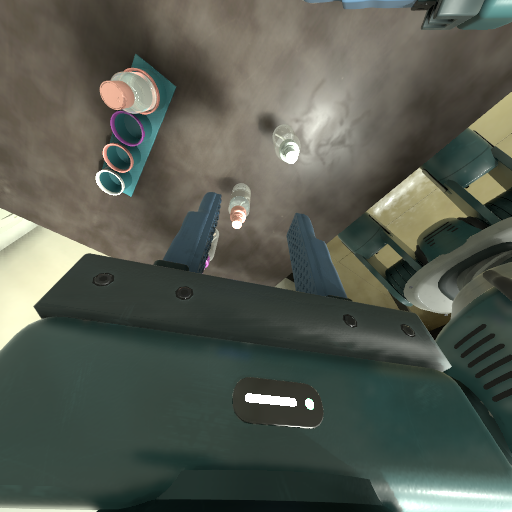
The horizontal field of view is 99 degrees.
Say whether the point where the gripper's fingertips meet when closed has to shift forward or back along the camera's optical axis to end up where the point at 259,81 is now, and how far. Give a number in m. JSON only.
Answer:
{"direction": "forward", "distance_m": 0.135}

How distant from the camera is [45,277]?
24.22 inches

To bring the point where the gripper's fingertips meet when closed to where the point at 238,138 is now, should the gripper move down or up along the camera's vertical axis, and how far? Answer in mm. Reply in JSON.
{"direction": "up", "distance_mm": 151}

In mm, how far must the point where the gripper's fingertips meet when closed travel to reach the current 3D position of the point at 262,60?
251

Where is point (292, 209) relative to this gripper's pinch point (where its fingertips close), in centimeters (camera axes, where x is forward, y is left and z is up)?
(25.4, -6.8, 5.9)

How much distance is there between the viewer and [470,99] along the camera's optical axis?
0.967ft

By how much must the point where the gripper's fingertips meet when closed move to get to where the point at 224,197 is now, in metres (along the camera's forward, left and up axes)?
(0.240, 0.057, 0.078)

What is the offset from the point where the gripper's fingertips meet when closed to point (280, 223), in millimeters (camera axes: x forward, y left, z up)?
(274, -48, 36)

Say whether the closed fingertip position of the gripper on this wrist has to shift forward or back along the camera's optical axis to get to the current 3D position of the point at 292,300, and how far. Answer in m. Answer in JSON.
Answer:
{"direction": "back", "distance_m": 0.083}

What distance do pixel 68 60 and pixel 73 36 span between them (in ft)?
0.09

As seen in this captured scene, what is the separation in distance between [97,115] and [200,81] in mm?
160

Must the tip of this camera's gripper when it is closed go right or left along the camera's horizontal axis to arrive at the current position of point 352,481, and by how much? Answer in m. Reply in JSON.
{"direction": "right", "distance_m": 0.016}

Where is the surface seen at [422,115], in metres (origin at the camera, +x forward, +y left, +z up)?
(0.307, -0.238, 0.201)

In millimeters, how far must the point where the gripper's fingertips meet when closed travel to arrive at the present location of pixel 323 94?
256

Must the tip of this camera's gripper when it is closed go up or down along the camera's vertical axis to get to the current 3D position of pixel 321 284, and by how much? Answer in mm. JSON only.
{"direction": "down", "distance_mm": 41}

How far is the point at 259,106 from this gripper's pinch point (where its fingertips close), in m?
0.24

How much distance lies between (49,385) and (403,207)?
1503 mm

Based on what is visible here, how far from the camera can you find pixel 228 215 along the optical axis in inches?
16.28

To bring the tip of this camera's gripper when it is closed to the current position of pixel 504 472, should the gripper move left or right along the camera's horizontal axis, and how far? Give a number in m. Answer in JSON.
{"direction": "right", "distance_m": 0.052}

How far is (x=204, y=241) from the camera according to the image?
0.325 ft
